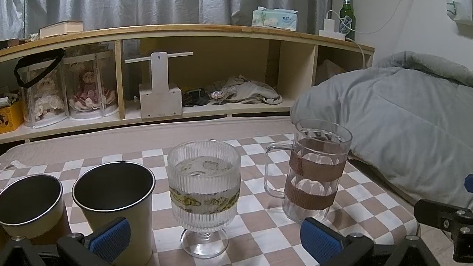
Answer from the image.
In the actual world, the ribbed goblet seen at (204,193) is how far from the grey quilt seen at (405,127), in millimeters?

543 mm

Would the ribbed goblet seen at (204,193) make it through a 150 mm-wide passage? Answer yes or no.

Yes

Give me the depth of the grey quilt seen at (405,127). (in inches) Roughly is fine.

19 in

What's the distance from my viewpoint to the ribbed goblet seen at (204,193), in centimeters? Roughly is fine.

23 cm

